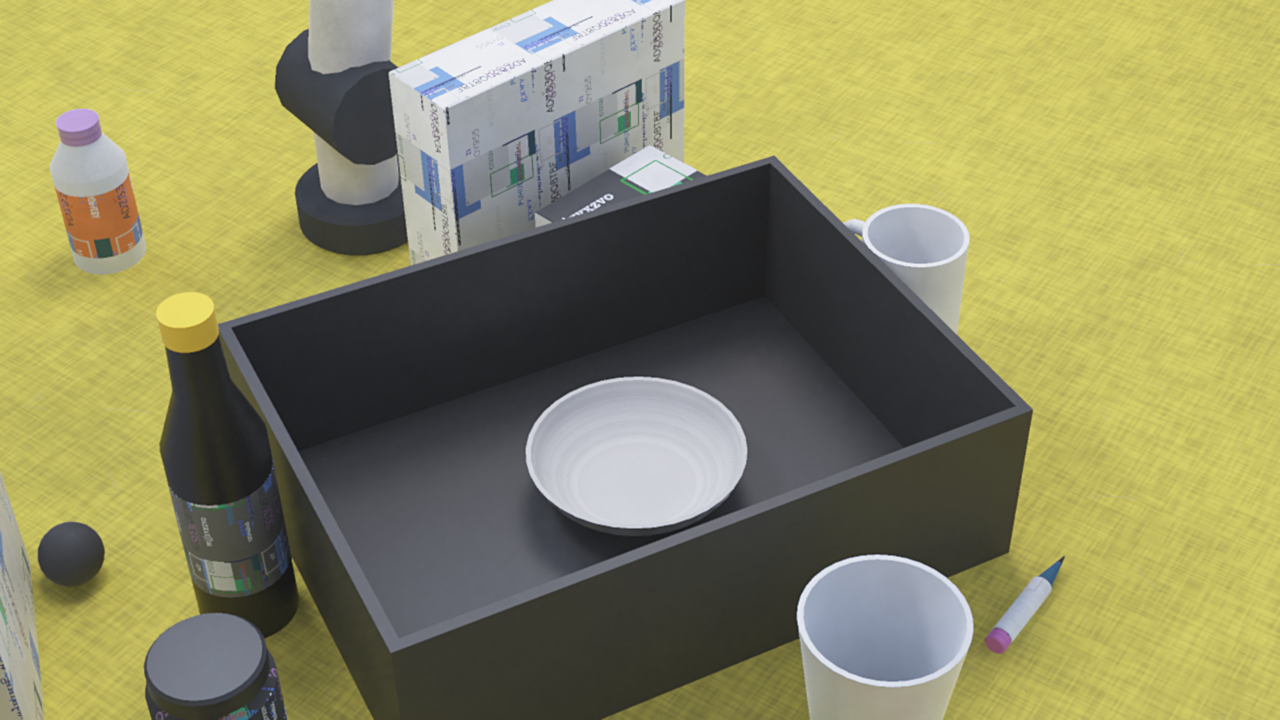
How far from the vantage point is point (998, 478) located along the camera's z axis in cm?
109.6

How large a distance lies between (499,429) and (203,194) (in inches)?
14.92

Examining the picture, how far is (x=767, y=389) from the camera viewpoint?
126.5 cm

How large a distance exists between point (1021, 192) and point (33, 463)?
76.6cm

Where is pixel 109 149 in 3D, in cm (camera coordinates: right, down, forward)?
(-38.6, -15.3, 133.6)

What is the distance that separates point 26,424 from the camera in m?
1.251

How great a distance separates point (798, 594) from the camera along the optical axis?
107.0 centimetres

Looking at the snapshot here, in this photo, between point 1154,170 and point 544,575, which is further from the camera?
point 1154,170

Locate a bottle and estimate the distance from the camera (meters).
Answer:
(222,477), 1.013 meters

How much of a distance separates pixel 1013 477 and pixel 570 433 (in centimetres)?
29.1

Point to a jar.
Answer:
(212, 672)

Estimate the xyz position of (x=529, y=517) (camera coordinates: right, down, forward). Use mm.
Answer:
(-71, 101, 1173)

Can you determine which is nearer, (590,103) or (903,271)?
(903,271)

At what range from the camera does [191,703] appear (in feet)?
2.975

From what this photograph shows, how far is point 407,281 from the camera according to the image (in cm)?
118.2

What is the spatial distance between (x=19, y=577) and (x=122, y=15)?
29.50 inches

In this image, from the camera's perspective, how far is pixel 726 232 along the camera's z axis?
1.289m

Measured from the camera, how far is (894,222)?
1.243 m

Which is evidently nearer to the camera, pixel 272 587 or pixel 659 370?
pixel 272 587
